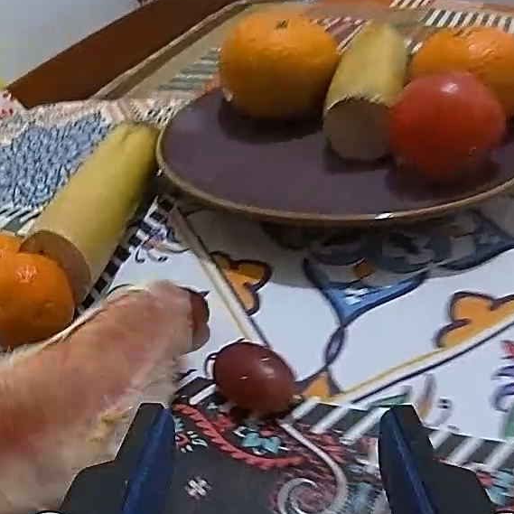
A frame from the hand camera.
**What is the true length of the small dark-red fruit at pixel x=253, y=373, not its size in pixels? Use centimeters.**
2.8 cm

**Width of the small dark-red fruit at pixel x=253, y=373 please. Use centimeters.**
1.9 cm

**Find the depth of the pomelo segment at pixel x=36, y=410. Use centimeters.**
13.5 cm

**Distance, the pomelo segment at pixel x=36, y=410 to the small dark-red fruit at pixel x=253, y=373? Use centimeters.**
6.4 cm

